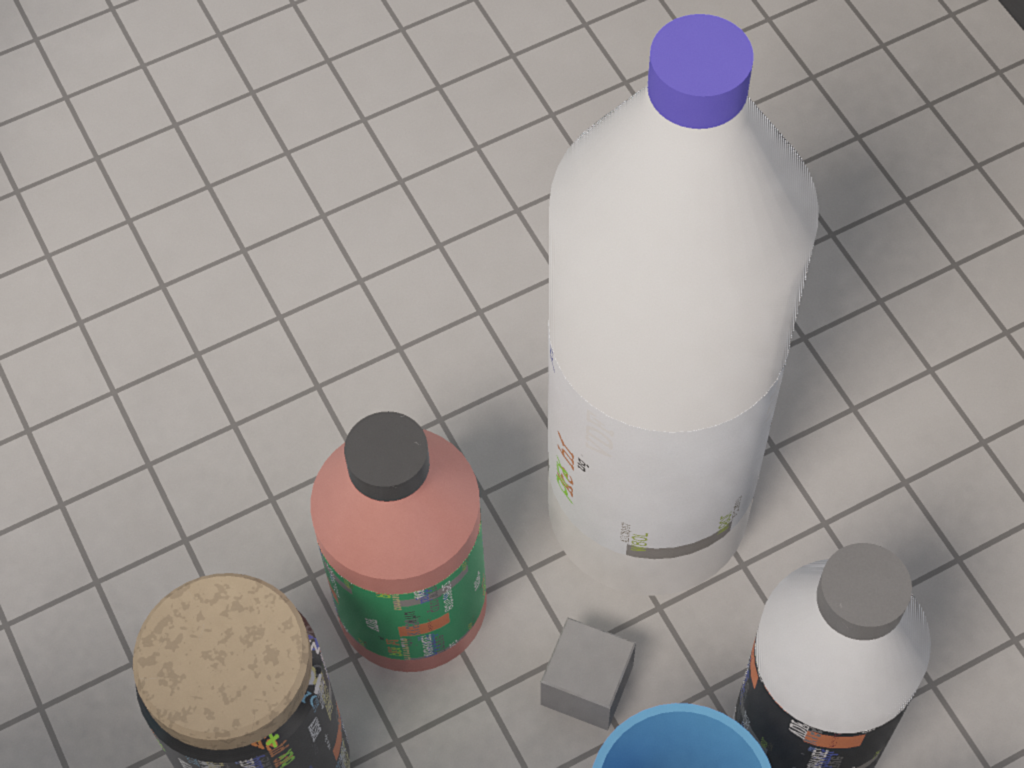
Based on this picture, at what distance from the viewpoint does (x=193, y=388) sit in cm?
84.0

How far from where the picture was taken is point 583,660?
2.443ft

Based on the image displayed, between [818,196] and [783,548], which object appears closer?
[783,548]

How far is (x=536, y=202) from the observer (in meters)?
0.89

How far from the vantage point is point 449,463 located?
2.269 feet

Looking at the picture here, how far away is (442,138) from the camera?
0.90 metres

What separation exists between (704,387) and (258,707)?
18.6cm

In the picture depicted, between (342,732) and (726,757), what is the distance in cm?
15.3

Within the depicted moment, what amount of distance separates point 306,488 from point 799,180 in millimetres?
310

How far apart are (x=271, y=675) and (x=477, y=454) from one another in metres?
0.21

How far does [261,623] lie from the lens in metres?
0.64

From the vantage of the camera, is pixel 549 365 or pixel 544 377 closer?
pixel 549 365

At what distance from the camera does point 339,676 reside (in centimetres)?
77.4

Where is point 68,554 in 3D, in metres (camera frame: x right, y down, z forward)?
(-0.192, 0.074, 0.803)

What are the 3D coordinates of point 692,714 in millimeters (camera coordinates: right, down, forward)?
(64, 117, 657)

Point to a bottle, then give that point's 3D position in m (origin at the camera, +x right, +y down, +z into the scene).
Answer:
[401,543], at (-0.040, 0.058, 0.677)

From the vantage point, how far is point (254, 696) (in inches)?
24.78

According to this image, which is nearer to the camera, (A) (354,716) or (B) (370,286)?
(A) (354,716)
